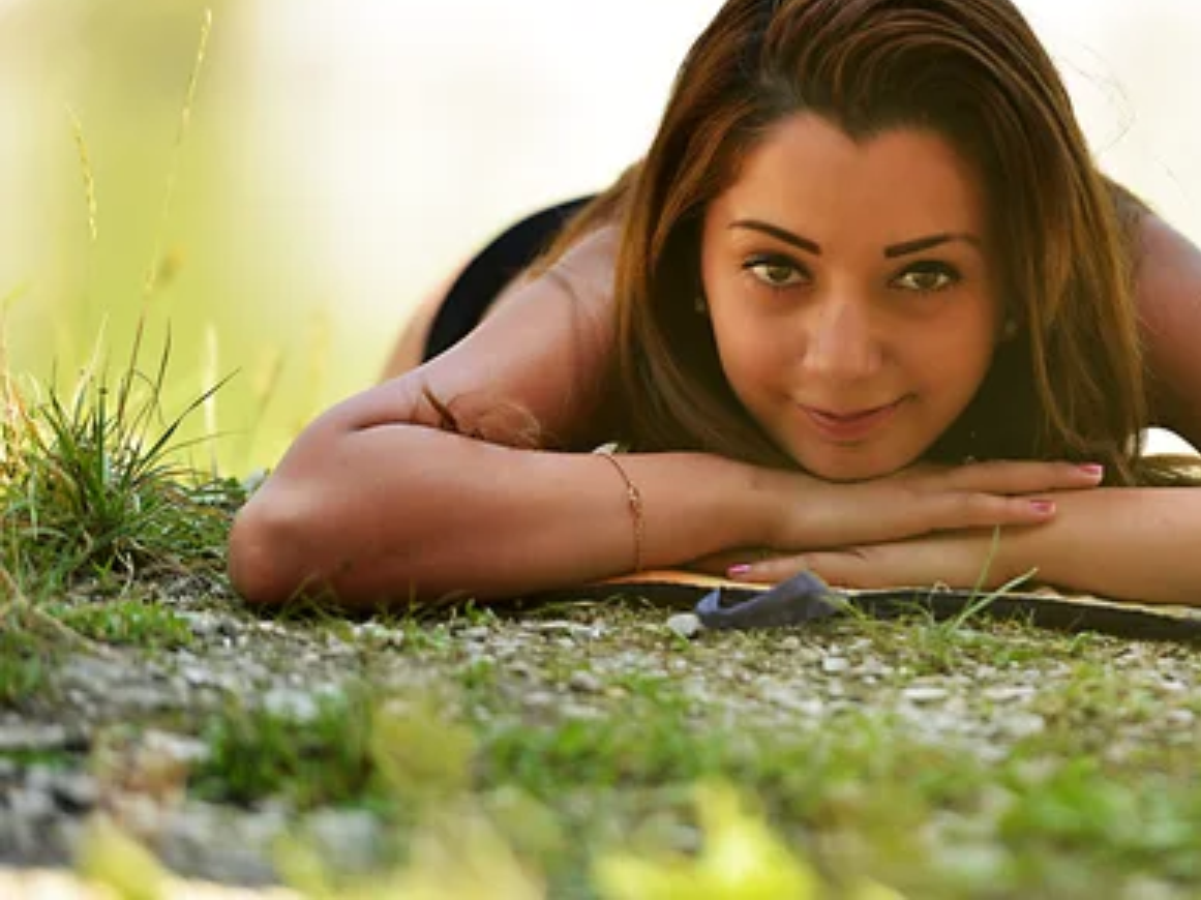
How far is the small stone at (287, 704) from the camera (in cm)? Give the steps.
Edge pixels: (261, 697), (318, 710)
Physical size ≈ 7.1 cm
Apparent size = √((318 − 261)² + (710 − 697)²) = 58 px
Focal length ≈ 4790 px
Depth = focal length × physical size / apparent size = 4790 × 7.1 / 58 = 586.4 cm
